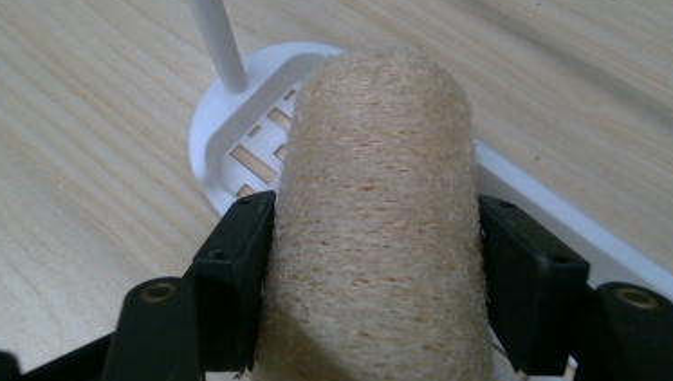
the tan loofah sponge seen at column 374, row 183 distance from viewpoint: 66 millimeters
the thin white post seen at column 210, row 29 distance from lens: 94 millimeters
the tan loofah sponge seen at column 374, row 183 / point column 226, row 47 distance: 62 millimeters
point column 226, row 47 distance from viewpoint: 101 millimeters
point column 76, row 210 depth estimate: 124 millimeters
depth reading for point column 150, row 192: 126 millimeters
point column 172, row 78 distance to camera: 140 millimeters
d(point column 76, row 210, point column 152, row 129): 35 millimeters
